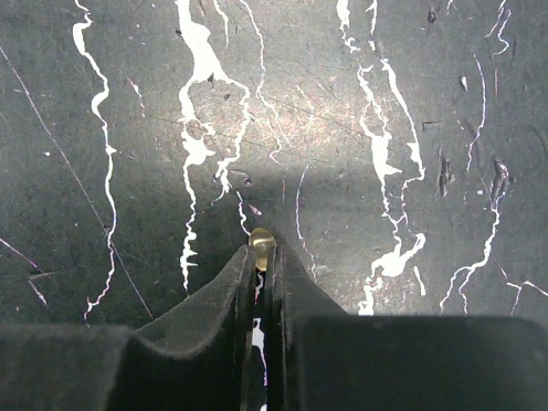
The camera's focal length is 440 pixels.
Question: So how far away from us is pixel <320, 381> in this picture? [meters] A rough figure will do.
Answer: ~0.03 meters

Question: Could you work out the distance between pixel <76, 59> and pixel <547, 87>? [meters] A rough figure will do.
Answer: ~0.17 meters

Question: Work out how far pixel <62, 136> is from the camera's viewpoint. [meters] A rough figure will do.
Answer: ~0.15 meters

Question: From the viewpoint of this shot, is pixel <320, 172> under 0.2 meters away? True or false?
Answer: true

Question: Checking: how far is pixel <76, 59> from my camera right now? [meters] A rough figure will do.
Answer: ~0.15 meters

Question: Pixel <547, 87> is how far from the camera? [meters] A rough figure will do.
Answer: ~0.16 meters

